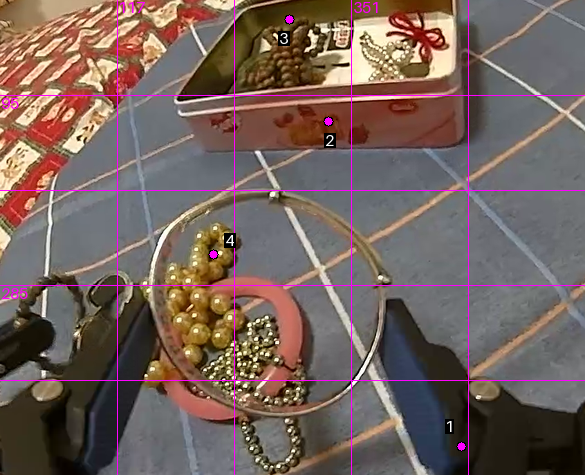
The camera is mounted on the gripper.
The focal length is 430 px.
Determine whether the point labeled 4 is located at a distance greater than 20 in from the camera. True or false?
false
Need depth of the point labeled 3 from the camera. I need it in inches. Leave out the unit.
14.0
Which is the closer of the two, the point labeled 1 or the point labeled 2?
point labeled 1
